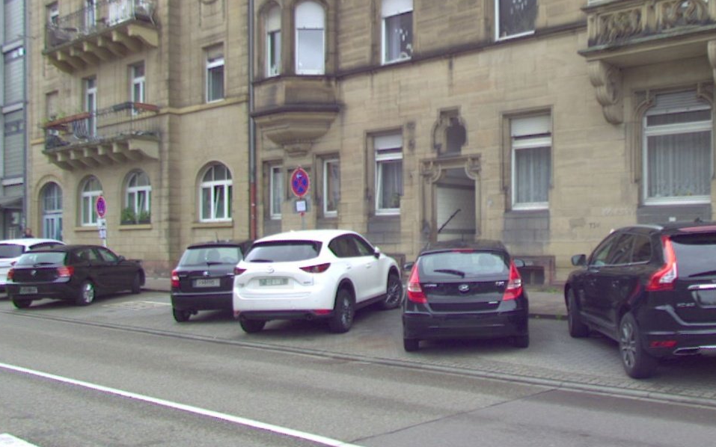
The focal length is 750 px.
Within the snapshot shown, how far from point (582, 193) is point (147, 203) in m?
16.4

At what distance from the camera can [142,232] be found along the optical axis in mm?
26012

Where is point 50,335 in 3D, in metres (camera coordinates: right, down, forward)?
(-5.49, 1.96, 13.96)

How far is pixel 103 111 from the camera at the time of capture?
91.8ft

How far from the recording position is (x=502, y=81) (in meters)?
16.4

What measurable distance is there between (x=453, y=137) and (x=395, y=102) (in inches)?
68.2

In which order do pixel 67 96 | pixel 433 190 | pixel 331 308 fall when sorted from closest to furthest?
pixel 331 308
pixel 433 190
pixel 67 96

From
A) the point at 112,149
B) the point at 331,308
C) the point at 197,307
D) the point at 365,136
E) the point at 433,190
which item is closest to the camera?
the point at 331,308

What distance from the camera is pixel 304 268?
1170 centimetres

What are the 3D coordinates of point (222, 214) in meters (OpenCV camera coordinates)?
(-4.19, -0.25, 23.86)

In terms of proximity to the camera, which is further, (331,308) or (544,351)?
(331,308)

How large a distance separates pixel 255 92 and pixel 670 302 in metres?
15.5

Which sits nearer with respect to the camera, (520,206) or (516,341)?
(516,341)

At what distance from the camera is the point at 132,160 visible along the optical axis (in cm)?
2595

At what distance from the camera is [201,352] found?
1149 cm

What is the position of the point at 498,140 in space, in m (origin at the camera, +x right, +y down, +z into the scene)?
(3.15, -1.79, 16.45)

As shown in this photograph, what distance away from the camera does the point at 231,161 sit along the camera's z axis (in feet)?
76.4

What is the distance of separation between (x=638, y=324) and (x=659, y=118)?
8.12 meters

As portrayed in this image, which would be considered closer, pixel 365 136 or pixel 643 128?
pixel 643 128

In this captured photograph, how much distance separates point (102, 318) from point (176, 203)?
9411 millimetres

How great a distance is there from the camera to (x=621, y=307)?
8197mm

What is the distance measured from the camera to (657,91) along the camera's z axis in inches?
551

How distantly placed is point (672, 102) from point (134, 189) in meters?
19.7
